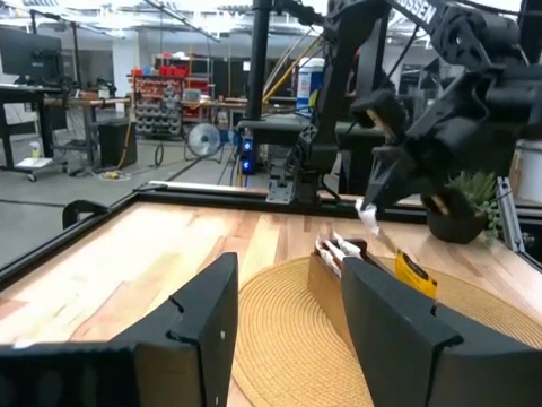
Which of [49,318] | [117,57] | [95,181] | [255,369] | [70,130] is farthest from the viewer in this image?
[117,57]

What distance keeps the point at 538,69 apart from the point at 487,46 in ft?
0.20

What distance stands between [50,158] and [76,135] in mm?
431

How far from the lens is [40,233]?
2.37m

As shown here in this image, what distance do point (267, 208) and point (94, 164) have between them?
346.3cm

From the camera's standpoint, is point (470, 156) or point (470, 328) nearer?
point (470, 328)

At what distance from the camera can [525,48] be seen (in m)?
0.63

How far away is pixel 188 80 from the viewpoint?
4647 millimetres

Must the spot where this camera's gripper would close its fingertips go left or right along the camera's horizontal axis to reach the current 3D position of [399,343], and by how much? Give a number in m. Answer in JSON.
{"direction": "right", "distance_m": 0.018}

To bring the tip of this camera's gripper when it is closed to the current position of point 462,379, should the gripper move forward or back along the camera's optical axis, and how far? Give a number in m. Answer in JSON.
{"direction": "back", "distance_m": 0.055}

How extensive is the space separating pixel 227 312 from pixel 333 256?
0.36m

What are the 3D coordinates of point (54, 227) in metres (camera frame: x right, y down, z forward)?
(-1.497, 0.168, 2.474)

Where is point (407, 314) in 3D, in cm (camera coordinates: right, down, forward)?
(2.6, 2.2, 7.1)

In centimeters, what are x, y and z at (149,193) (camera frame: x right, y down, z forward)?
(-26.3, -2.1, 78.4)

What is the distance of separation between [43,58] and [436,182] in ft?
13.88

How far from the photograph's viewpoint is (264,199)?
2.561 ft

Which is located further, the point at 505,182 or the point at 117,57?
the point at 117,57

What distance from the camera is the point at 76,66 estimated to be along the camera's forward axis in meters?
4.60

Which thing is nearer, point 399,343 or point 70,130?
point 399,343

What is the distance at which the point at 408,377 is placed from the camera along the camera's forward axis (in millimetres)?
70

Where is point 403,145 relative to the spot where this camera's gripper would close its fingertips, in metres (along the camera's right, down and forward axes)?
(0.137, -0.084, 0.293)

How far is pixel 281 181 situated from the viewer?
0.80m

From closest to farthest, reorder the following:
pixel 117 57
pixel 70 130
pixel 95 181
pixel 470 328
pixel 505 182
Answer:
pixel 470 328 < pixel 505 182 < pixel 95 181 < pixel 70 130 < pixel 117 57

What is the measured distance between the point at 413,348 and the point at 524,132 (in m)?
0.38

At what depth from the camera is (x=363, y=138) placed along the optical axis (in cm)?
100.3

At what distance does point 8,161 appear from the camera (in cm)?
342.5

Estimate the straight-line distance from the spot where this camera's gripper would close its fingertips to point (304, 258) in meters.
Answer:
0.47
